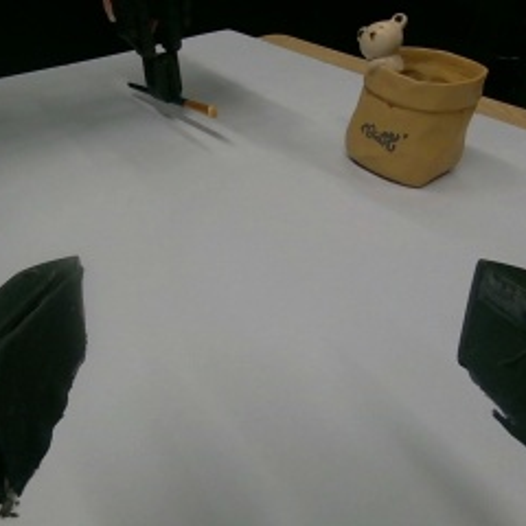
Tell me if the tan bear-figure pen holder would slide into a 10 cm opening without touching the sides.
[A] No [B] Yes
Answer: [B]
